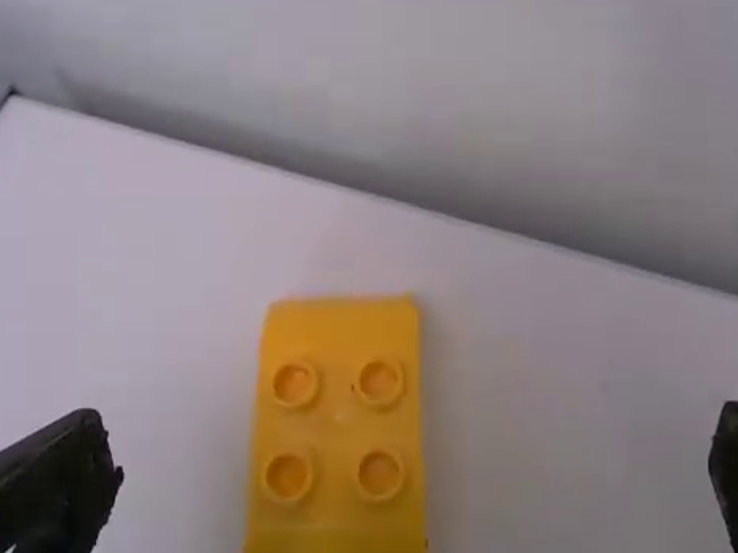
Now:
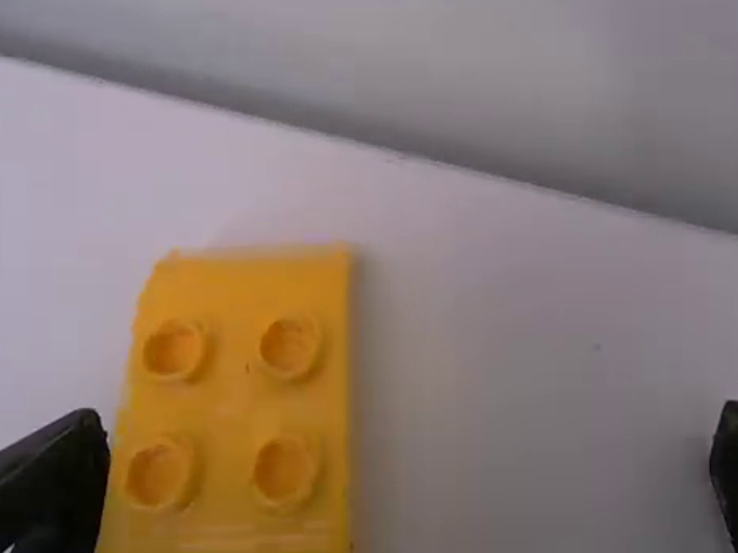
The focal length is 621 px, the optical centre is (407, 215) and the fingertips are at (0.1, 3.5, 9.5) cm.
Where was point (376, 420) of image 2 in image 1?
[435, 436]
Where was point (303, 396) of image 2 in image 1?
[390, 419]
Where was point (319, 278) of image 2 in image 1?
[399, 326]
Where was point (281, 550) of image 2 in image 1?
[380, 534]
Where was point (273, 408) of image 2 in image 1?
[370, 428]
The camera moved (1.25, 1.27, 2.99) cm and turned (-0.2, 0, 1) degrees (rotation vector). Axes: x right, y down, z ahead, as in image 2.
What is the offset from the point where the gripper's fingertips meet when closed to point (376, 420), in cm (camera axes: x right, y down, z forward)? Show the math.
In image 1: (435, 436)
Lens distortion: small
With the camera's turn undone = (435, 436) rotated by (0.2, 0, -1) degrees = (439, 433)
Disparity in x = 439 − 376 = 63 px
Pixels from centre = 439 − 407 = 32 px
Depth = (focal length × move right − pixels from centre × move ahead) / disparity = (621 × 1.25 − 32 × 2.99) / 63 = (776.25 − 95.68) / 63 = 680.57 / 63 = 10.8 cm
Right of the camera = (x − centre x) × depth / focal length = (376 − 407) × 10.8 / 621 = -0.5 cm
Down from the camera = (y − centre y) × depth / focal length = (420 − 215) × 10.8 / 621 = 3.6 cm
From the fingertips = (right, down, depth) − fingertips = (-0.5, 3.6, 10.8) − (0.1, 3.5, 9.5) = (-0.6, 0.1, 1.3) cm
Between the fingers? maybe
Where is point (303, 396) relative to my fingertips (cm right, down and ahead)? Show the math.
In image 1: (390, 419)
Lens distortion: small
With the camera's turn undone = (390, 419) rotated by (0.2, 0, -1) degrees = (394, 417)
Disparity in x = 394 − 303 = 91 px
Pixels from centre = 394 − 407 = -13 px
Depth = (focal length × move right − pixels from centre × move ahead) / disparity = (621 × 1.25 − (-13) × 2.99) / 91 = (776.25 − (-38.87)) / 91 = 815.12 / 91 = 9.0 cm
Right of the camera = (x − centre x) × depth / focal length = (303 − 407) × 9.0 / 621 = -1.5 cm
Down from the camera = (y − centre y) × depth / focal length = (396 − 215) × 9.0 / 621 = 2.6 cm
From the fingertips = (right, down, depth) − fingertips = (-1.5, 2.6, 9.0) − (0.1, 3.5, 9.5) = (-1.6, -0.9, -0.5) cm
Between the fingers? maybe
